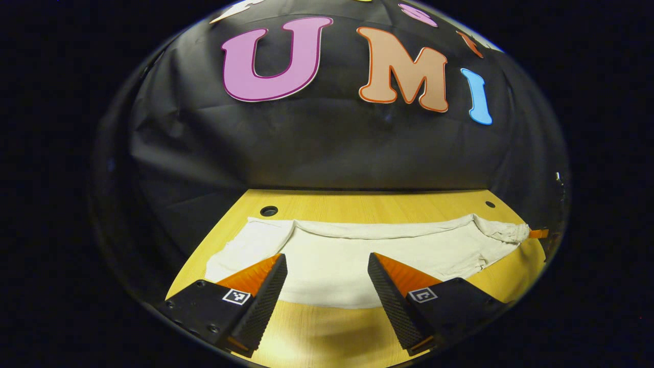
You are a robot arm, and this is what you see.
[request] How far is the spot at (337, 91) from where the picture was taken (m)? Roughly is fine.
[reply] About 0.36 m
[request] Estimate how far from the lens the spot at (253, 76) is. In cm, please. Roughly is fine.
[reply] About 32 cm
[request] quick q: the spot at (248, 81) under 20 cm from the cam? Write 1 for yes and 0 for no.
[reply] 0
